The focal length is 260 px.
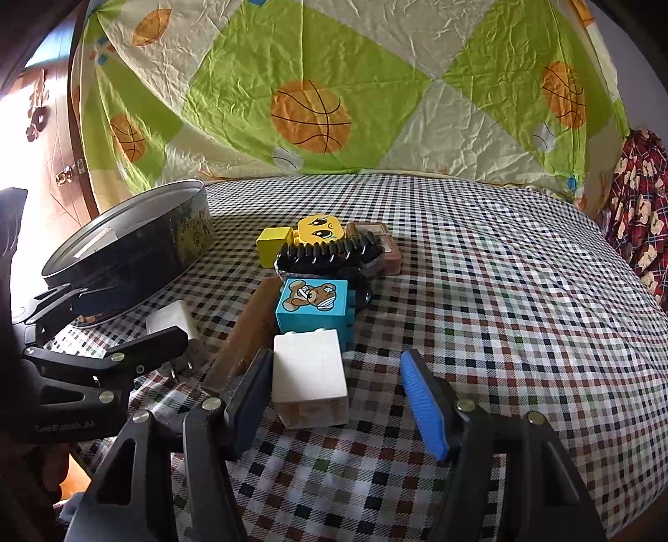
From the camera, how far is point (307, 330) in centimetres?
13.9

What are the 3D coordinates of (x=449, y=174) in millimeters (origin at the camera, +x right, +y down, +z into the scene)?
(225, -226, 445)

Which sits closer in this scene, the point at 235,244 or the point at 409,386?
the point at 409,386

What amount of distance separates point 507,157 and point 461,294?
0.412 metres

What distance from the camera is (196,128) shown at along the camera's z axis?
43.8 cm

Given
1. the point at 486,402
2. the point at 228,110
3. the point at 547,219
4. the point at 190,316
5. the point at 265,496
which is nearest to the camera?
the point at 265,496

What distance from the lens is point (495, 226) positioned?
28.8cm

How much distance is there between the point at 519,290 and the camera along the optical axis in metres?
0.183

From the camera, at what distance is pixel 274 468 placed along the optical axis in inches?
3.73

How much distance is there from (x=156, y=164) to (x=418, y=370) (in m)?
0.725

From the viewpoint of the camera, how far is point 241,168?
0.512 metres

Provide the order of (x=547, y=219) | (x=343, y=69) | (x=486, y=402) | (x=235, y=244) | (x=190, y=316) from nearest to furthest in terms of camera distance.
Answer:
(x=486, y=402), (x=190, y=316), (x=235, y=244), (x=547, y=219), (x=343, y=69)

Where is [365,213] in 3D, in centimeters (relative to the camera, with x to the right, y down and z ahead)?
(3.7, -9.6, 32.3)

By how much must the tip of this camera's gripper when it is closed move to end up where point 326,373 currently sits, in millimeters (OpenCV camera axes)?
(-5, 0, -25)

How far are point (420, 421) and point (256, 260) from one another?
0.679 feet

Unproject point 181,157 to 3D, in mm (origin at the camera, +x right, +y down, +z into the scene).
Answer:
(-382, -319, 485)

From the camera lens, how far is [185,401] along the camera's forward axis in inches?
4.72

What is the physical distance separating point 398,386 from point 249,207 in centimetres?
35.1

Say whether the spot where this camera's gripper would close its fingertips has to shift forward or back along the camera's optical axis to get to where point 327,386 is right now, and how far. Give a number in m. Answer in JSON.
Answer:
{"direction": "back", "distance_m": 0.029}

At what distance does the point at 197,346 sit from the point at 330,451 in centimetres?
10.0

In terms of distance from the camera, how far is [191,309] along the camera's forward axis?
0.187 m

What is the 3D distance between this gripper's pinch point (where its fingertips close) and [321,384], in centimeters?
3.0

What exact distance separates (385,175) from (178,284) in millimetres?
420

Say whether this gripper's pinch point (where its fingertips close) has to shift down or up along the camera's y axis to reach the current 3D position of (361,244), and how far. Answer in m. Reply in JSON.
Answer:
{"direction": "up", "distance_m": 0.065}

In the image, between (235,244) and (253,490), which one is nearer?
(253,490)

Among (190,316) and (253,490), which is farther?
(190,316)

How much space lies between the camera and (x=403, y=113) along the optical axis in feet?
1.250
